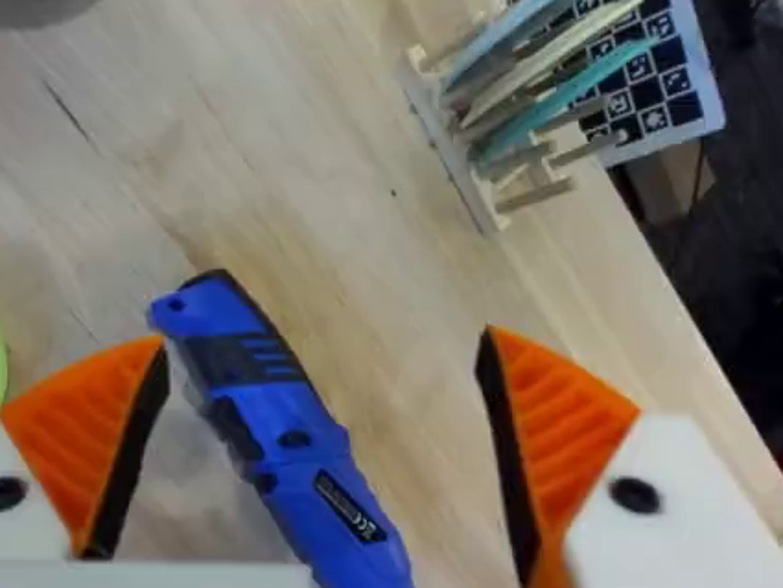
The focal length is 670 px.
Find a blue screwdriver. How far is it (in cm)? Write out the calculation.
Position in the image: (280, 432)
Endpoints: (258, 493), (346, 433)
Size in the image = sqrt((346 - 258)^2 + (493 - 433)^2) = 107 px
Physical size ≈ 5.0 cm
Depth = focal length * physical size / size in the image = 670 * 5.0 / 107 = 31.3 cm
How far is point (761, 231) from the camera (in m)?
2.348
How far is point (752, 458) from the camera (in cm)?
57.7
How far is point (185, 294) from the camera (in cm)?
30.7
